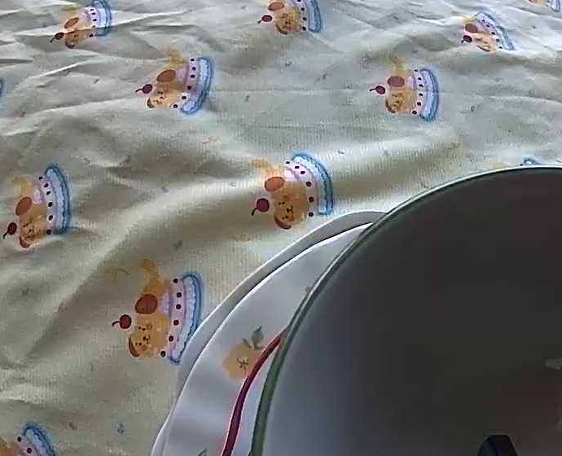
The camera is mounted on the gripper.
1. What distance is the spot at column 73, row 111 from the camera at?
Approximately 9.1 inches
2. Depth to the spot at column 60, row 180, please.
Approximately 8.5 inches
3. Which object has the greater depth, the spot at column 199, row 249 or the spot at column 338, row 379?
The spot at column 199, row 249
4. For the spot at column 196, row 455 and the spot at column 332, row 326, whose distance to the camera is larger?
The spot at column 196, row 455
